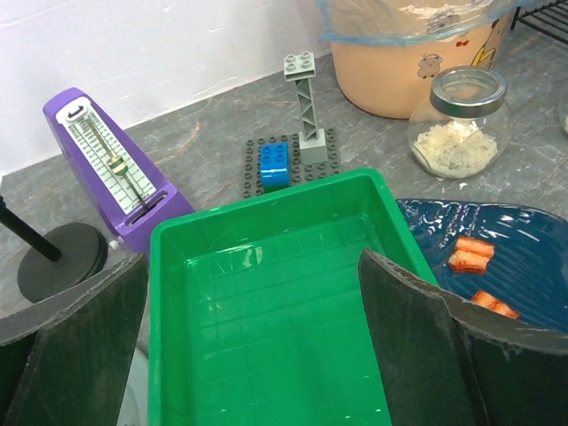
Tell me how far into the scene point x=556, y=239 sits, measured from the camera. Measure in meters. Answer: 0.358 meters
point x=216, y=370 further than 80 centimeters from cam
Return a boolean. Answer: false
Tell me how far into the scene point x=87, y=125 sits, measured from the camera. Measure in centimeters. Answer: 33.8 centimeters
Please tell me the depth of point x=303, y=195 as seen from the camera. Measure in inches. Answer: 15.9 inches
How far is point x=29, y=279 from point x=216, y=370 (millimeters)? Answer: 268 millimeters
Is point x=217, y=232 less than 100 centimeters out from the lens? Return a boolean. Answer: true
